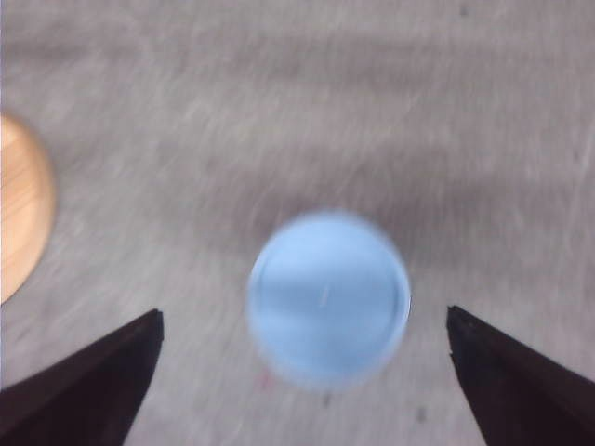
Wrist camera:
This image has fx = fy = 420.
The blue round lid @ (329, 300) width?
2.3 inches
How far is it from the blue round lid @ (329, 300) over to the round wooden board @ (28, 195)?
9.1 inches
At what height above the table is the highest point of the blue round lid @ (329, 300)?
4.3 inches
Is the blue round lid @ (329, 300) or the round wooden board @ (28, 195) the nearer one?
the blue round lid
